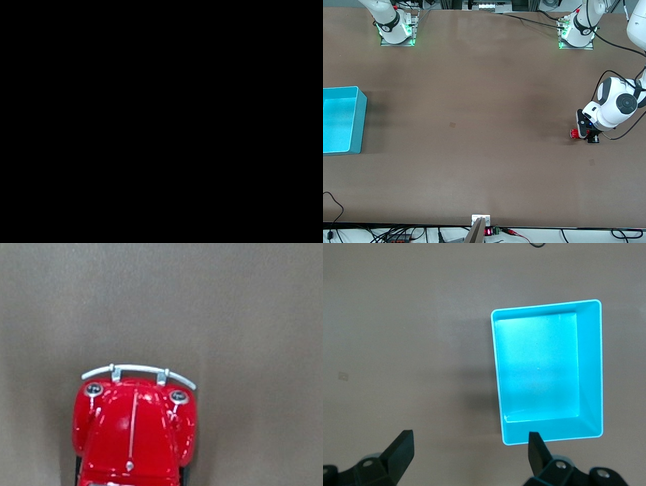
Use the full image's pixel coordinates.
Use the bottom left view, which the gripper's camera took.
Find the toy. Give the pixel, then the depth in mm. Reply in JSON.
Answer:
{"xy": [127, 468], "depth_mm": 134}

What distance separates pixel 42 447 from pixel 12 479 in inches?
0.73

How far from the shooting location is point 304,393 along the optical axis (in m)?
0.165

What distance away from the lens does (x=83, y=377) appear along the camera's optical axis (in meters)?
0.162

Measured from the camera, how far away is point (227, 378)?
0.164m

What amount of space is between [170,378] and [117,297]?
0.038 m

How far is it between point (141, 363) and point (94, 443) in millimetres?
40

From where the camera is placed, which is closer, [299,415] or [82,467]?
[82,467]

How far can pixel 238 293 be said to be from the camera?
0.162m

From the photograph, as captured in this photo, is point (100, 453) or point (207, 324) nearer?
point (100, 453)

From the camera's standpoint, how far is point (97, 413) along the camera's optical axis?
140 millimetres

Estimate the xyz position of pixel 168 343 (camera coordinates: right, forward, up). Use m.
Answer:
(0.003, 0.162, 0.008)

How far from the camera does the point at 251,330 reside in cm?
16.3

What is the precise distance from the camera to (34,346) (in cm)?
16.1

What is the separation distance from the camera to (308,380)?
0.541ft

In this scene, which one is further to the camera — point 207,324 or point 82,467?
point 207,324

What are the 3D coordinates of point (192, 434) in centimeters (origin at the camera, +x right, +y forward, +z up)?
(1.1, 14.7, -2.5)

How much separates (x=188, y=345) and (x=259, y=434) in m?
0.045
